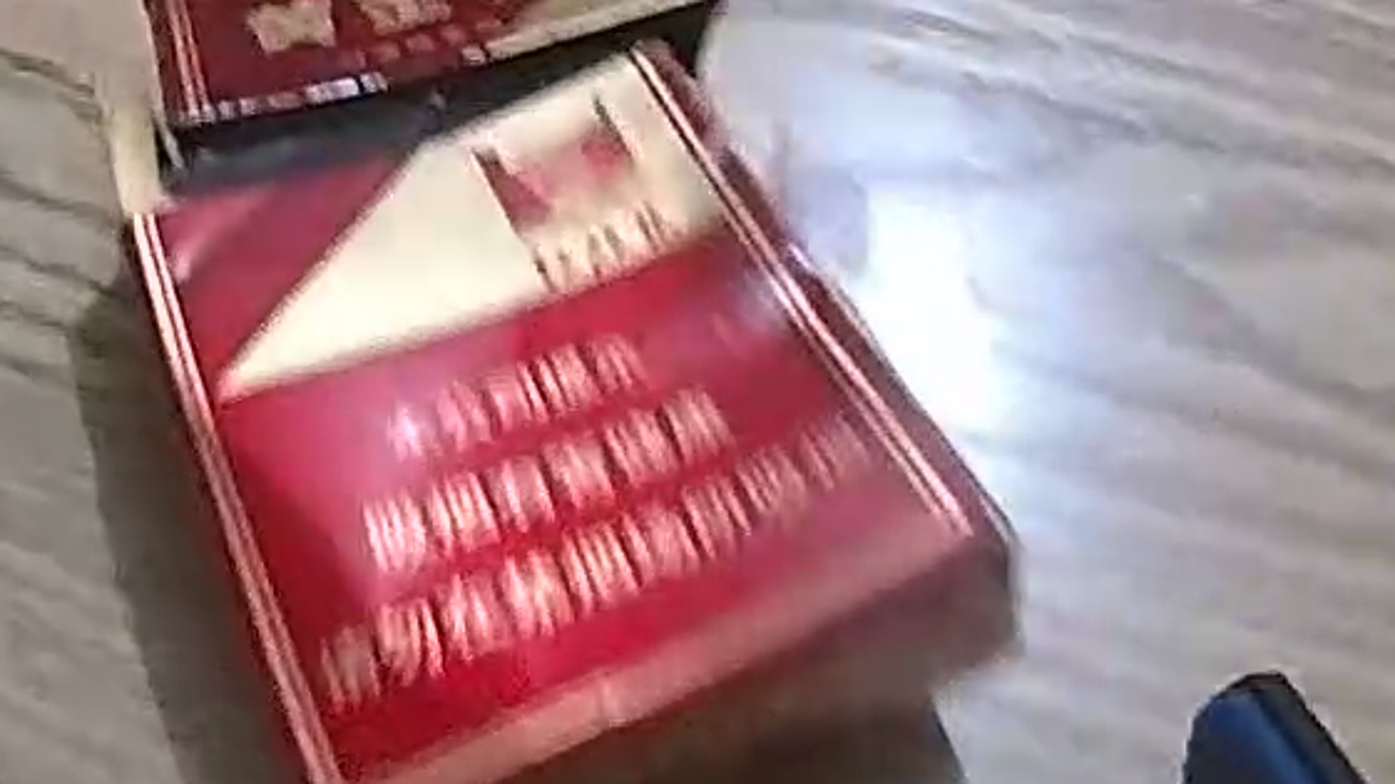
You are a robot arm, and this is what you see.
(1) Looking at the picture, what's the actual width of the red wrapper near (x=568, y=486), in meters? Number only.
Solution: 0.053
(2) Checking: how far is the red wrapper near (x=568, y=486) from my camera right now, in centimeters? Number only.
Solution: 11.3
